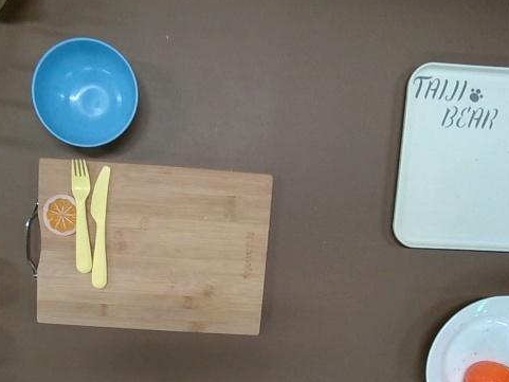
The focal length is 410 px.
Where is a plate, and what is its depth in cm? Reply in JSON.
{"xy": [498, 328], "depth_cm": 64.3}
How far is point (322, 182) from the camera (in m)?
0.602
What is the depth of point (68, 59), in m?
0.533
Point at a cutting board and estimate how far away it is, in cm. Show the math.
Pixel: (188, 228)
Edge pixels: (40, 240), (265, 255)
Size in the image = √((265 - 40)² + (255 - 240)²) = 225 px
Actual size ≈ 32.2 cm
Distance from the camera = focal length × actual size / size in the image = 410 × 32.2 / 225 = 58.7 cm
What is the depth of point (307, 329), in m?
0.631
